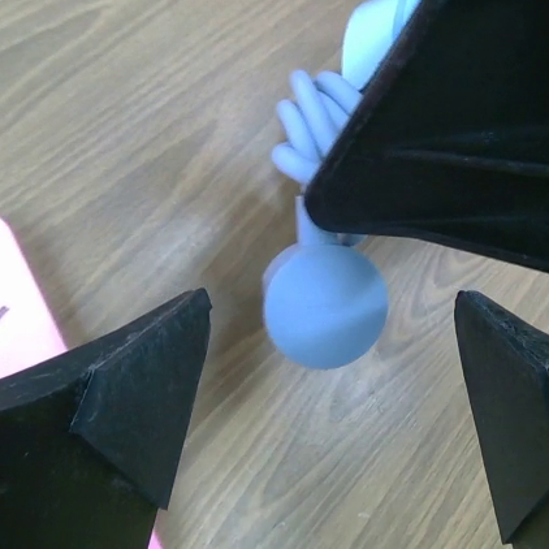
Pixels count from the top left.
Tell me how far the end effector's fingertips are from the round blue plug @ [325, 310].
0.7 centimetres

